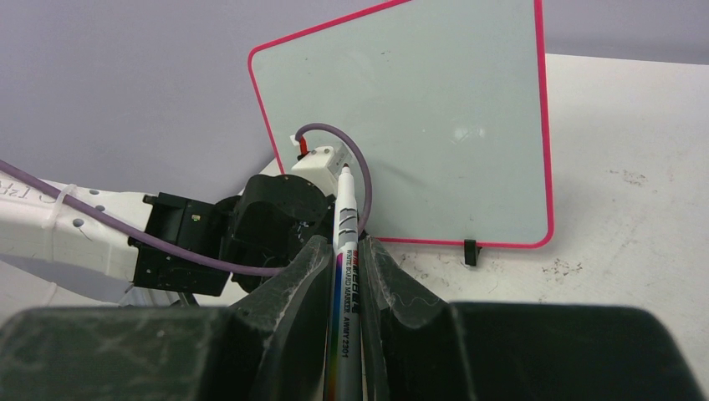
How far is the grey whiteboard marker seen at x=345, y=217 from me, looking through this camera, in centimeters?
15 cm
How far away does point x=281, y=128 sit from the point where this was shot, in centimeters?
49 cm
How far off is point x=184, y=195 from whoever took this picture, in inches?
28 in
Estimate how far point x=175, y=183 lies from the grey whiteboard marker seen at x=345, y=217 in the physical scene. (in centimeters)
65 cm
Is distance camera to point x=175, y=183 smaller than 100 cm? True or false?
true
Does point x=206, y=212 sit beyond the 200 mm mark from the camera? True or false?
true
